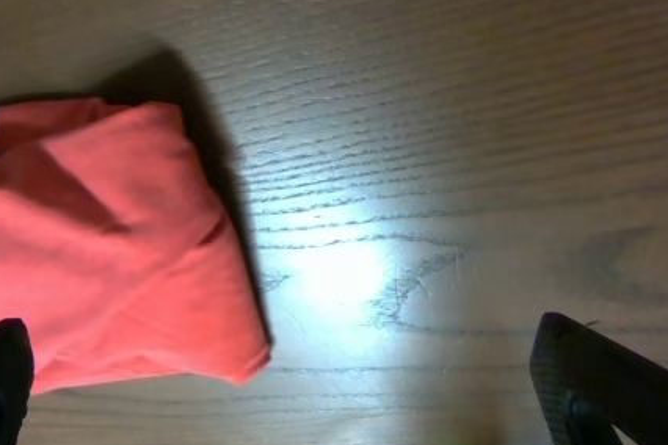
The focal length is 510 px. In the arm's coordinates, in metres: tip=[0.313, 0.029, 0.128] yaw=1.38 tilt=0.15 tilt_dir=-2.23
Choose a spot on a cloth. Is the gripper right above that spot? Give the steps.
Cloth: pixel (71, 237)
Where the gripper would land: (323, 139)
Offset right in the image ≈ -0.108 m
Offset up in the image ≈ -0.040 m
Image right, in the arm's axes = (cos(yaw), sin(yaw)) = (cos(1.38), sin(1.38)) = (0.190, 0.982)
Image up, in the arm's axes = (-sin(yaw), cos(yaw)) = (-0.982, 0.190)
Move = offset right · image right + offset up · image up = -0.108 · (0.190, 0.982) + (-0.040) · (-0.982, 0.190) = (0.019, -0.114) m
Target = tip + move = (0.313, 0.029) + (0.019, -0.114) = (0.332, -0.085) m
Distance to move = √(0.019² + (-0.114)²) = 0.116 m
Lined up (within 0.02 m)? 0.116 ≥ 0.02, so no
